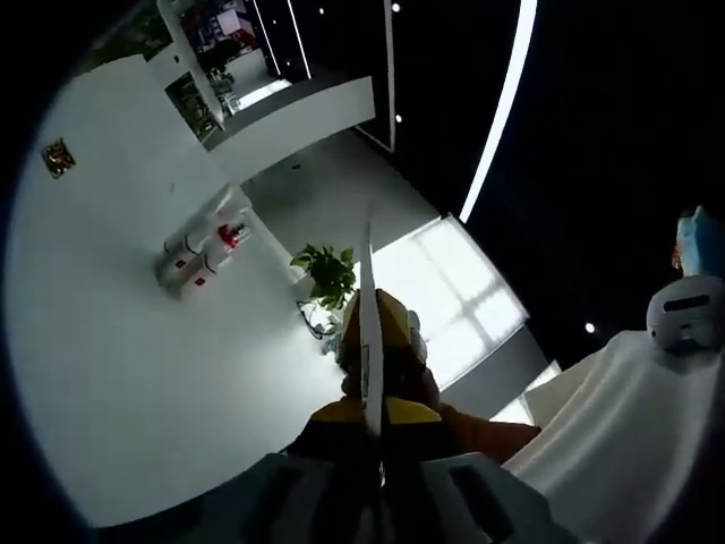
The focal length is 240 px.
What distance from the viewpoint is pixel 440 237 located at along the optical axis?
293.1 cm

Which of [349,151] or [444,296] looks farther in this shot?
[349,151]

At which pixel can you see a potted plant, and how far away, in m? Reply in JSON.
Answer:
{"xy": [329, 272], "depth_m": 1.207}

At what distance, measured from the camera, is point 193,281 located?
0.966 ft

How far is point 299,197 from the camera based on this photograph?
307.9 cm

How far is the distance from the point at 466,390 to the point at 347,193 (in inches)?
114.44

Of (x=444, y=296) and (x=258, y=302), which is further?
(x=444, y=296)

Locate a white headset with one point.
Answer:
[687,312]

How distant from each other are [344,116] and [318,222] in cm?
146.5

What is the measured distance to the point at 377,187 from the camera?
3.128 metres

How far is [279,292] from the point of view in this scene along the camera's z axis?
90.7 cm

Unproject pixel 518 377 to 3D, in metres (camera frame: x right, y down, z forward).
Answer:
(1.779, 1.130, 2.395)

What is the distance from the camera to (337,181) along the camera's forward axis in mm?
3150

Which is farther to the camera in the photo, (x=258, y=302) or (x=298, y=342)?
(x=298, y=342)

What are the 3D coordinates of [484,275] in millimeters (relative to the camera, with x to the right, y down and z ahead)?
(1384, -123, 2767)

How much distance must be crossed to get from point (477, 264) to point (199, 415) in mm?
3049

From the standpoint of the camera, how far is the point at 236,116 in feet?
6.657

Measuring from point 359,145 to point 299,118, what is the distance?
54.40 inches

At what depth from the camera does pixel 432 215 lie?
3005 millimetres
